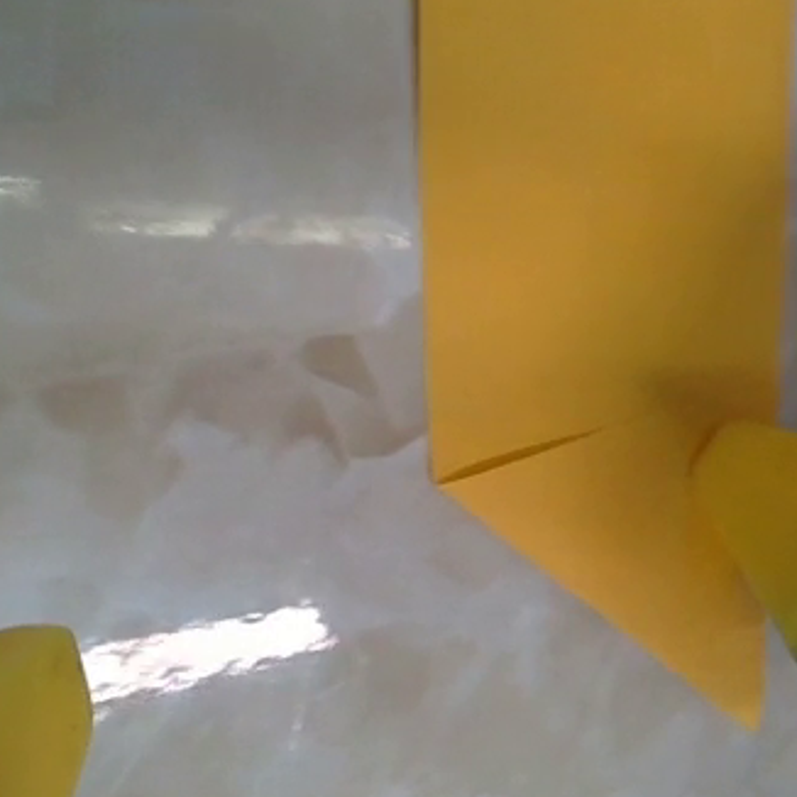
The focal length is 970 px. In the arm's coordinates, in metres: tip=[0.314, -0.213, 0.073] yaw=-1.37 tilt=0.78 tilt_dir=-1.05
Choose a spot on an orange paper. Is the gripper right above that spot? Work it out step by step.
Orange paper: pixel (609, 150)
Spot straight below the gripper: (221, 503)
Offset right in the picture ≈ 0.077 m
Offset up in the picture ≈ 0.047 m
Picture right, in the arm's axes = (cos(yaw), sin(yaw)) = (cos(-1.37), sin(-1.37)) = (0.199, -0.980)
Picture up, in the arm's axes = (-sin(yaw), cos(yaw)) = (0.980, 0.199)
Move = offset right · picture right + offset up · picture up = 0.077 · (0.199, -0.980) + 0.047 · (0.980, 0.199) = (0.061, -0.066) m
Goal = tip + move = (0.314, -0.213) + (0.061, -0.066) = (0.375, -0.279) m
Length of the move = √(0.061² + (-0.066)²) = 0.090 m
Lined up (within 0.02 m)? 0.090 ≥ 0.02, so no
